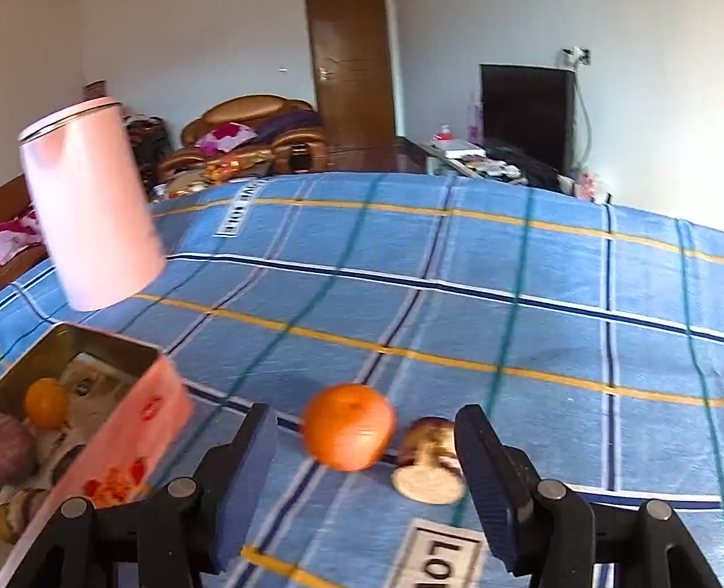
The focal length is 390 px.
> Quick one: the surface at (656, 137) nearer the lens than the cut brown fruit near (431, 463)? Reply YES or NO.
NO
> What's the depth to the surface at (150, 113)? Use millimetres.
approx. 3497 mm
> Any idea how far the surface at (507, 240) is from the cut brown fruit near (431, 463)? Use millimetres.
approx. 226 mm
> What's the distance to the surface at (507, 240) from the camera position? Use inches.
approx. 12.6 in
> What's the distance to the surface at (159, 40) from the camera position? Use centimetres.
approx. 309.5 cm
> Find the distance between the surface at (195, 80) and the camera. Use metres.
approx. 3.445 m
